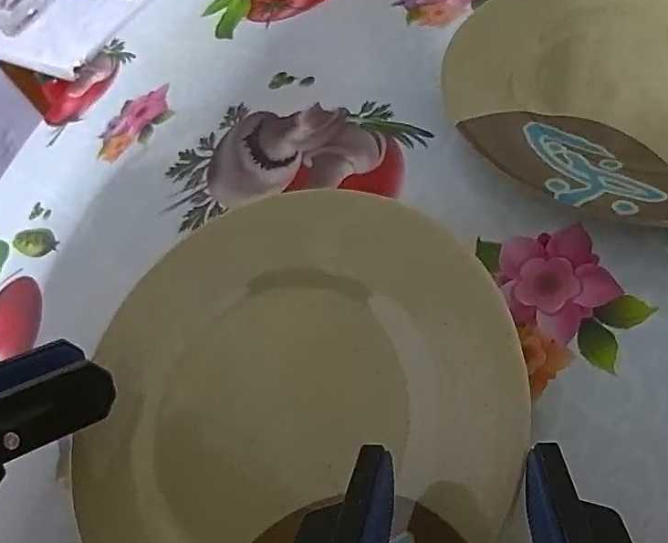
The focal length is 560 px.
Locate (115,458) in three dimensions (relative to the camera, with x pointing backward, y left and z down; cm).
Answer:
(-17.1, 7.5, 5.9)

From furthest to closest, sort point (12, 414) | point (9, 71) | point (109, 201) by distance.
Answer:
point (9, 71) → point (109, 201) → point (12, 414)

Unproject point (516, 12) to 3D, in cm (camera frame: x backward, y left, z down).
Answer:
(-20.7, -7.1, -10.9)

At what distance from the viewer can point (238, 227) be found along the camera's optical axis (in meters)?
0.186

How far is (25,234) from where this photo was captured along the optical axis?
297 millimetres

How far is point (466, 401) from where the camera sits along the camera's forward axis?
0.429ft

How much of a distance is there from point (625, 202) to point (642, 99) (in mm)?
59

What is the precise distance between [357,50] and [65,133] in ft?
0.679

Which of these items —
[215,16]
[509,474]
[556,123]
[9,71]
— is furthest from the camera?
[9,71]

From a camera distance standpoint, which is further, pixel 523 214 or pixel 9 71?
pixel 9 71

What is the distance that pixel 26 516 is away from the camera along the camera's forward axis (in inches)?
7.75

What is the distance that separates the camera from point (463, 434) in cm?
12.7

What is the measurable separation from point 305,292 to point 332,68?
128 millimetres

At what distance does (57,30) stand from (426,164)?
0.466 metres

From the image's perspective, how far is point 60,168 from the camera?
31.4 centimetres

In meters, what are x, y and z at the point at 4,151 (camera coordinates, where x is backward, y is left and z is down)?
(-0.987, 0.683, -0.248)

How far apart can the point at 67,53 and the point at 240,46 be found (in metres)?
0.228

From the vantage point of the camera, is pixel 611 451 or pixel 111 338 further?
pixel 111 338

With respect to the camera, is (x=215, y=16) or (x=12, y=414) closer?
(x=12, y=414)

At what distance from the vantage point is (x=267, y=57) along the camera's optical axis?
0.279 meters

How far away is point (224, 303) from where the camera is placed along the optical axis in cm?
18.4

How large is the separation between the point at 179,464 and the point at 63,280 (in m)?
0.137

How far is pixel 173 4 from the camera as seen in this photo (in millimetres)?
368
